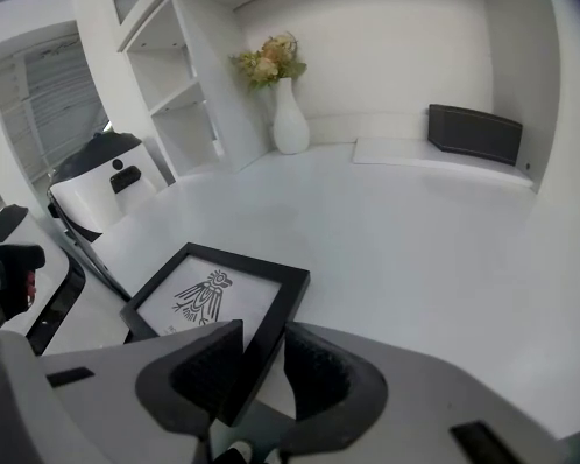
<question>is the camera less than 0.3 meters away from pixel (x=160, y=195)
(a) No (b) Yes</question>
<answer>a</answer>
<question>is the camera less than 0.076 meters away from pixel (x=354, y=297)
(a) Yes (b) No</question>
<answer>b</answer>
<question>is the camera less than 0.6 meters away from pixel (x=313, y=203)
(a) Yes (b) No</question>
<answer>a</answer>
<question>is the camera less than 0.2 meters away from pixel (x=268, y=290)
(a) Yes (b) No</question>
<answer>a</answer>
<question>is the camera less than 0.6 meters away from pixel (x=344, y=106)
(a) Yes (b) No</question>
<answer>a</answer>
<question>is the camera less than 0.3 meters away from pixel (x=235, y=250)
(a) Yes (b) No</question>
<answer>a</answer>
